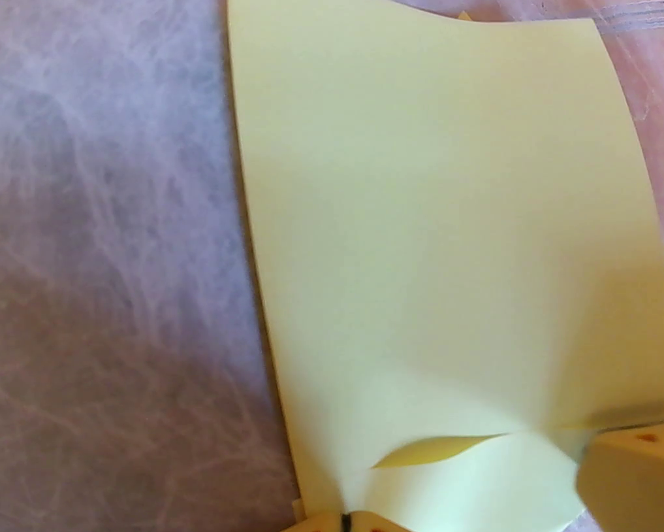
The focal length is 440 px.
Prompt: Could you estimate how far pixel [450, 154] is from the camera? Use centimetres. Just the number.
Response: 9.0

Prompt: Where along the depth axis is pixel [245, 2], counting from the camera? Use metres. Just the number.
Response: 0.068

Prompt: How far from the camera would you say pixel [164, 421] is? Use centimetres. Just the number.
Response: 6.6

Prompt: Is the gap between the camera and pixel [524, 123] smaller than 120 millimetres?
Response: yes

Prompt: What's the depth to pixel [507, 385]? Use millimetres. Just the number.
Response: 93

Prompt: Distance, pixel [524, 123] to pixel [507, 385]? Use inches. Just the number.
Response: 2.5

